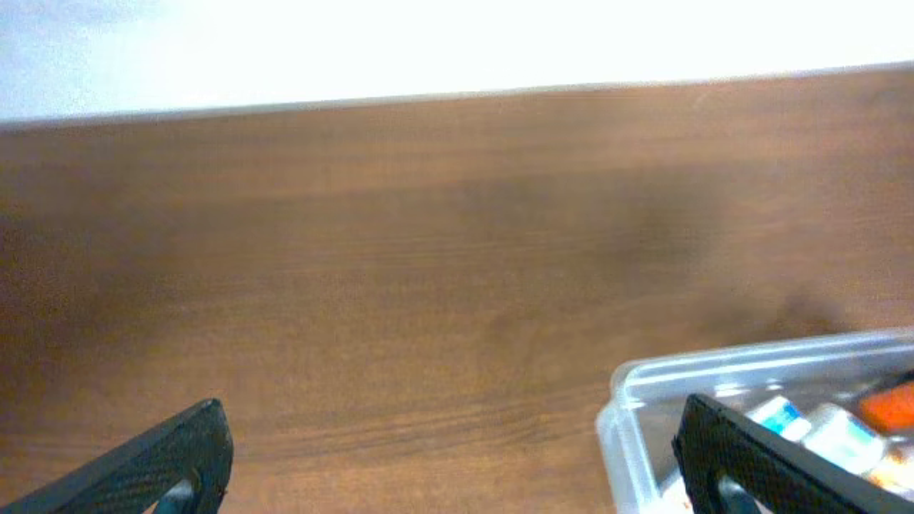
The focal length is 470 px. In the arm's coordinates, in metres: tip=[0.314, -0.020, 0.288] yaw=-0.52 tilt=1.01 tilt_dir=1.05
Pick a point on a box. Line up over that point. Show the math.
Box: pixel (817, 370)
Going straight down, the gripper lands at: (458, 511)
Gap right in the picture ~ 0.284 m
Gap up in the picture ~ 0.097 m
Picture right, in the arm's axes = (cos(yaw), sin(yaw)) = (cos(-0.52), sin(-0.52)) = (0.868, -0.497)
Picture up, in the arm's axes = (-sin(yaw), cos(yaw)) = (0.497, 0.868)
Move = gap right * picture right + gap up * picture up = 0.284 * (0.868, -0.497) + 0.097 * (0.497, 0.868) = (0.295, -0.057) m
Target = tip + move = (0.314, -0.020) + (0.295, -0.057) = (0.609, -0.077) m
Length of the move = sqrt(0.295**2 + (-0.057)**2) = 0.300 m
Lined up before moving (within 0.02 m)? 0.300 >= 0.02, so no
